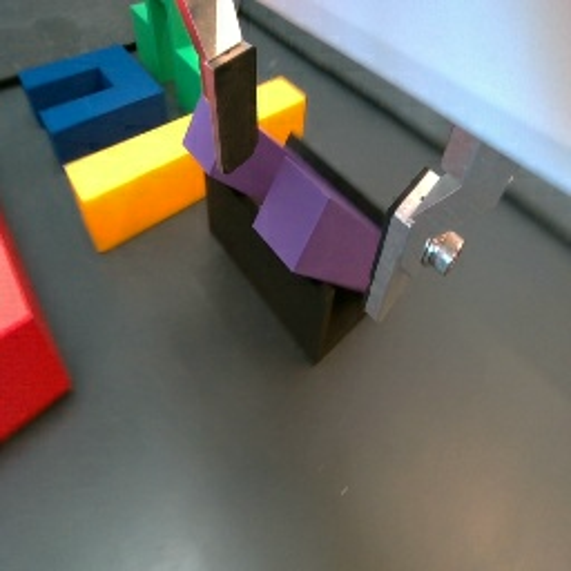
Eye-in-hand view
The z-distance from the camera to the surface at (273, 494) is 0.179 meters.
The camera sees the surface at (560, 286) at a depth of 0.269 meters.
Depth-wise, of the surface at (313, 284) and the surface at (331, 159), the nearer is the surface at (313, 284).
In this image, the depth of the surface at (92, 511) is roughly 0.169 meters.
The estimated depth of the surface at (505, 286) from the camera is 0.266 meters.
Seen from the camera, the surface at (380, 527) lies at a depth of 0.174 meters.
